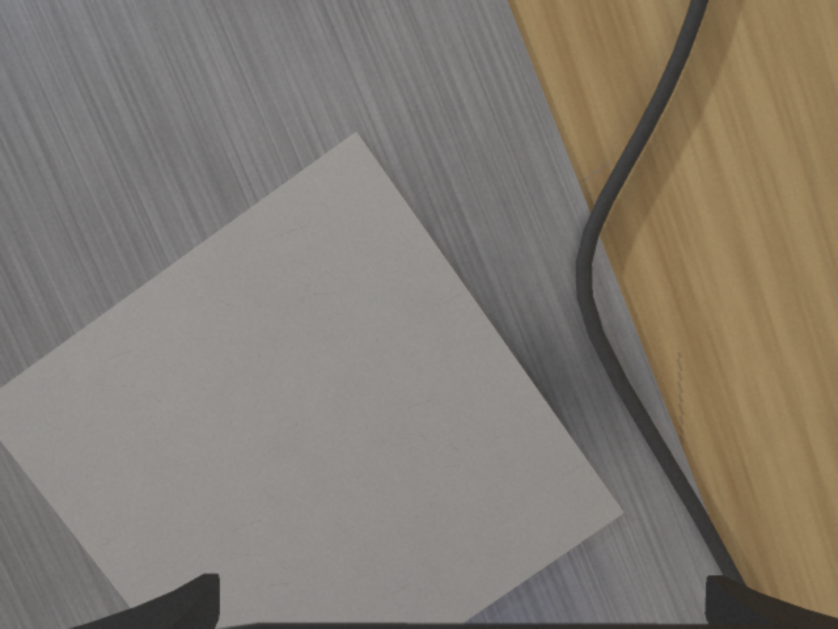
Prompt: Tell me which way, left or right, the TCP should go for the tile at (307, 422). Reply in plain English.
Response: The tile at (307, 422)? left.

Prompt: Tell me how much farther the gripper must advance to line up with the spot at pixel (563, 340). Reply in plain English.
Response: 5.5 cm in the pointing direction.

Prompt: Which way is the spot at pixel (354, 333), left or right of the gripper jaws? Reply in plain English.
Response: left

Prompt: For alignment with the spot at pixel (563, 340), is a rightward move of the end effector required?
Response: yep

Prompt: How far away along the pointing direction is the tile at (307, 422) from the gripper fingertips? Reply in plain English.
Response: 5.3 cm in the pointing direction.

Prompt: Would you say the spot at pixel (233, 448) is left or right of the gripper? Reply in plain English.
Response: Left!

Prompt: Which way, up or down in its own camera frame, should the end effector shift to point directly at the tile at (307, 422)? Reply in plain English.
Response: Go up.

Prompt: Where along the depth axis is the spot at pixel (233, 448), counting from the camera? Reply in plain English.
Response: 19.1 cm.

